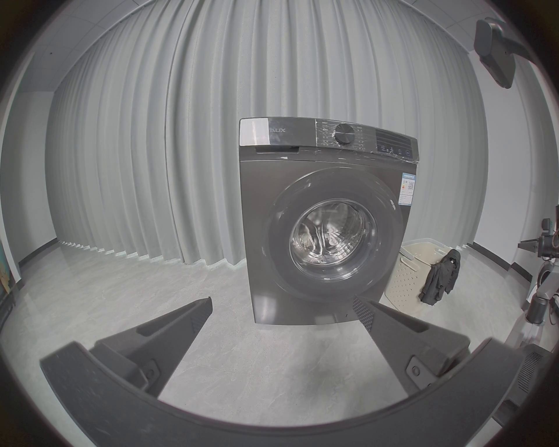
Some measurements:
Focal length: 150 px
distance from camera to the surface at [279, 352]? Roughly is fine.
52 centimeters
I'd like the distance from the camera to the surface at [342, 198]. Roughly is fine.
41 centimeters
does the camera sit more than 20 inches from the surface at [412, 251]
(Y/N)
Y
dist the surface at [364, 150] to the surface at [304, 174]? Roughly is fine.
19 centimeters
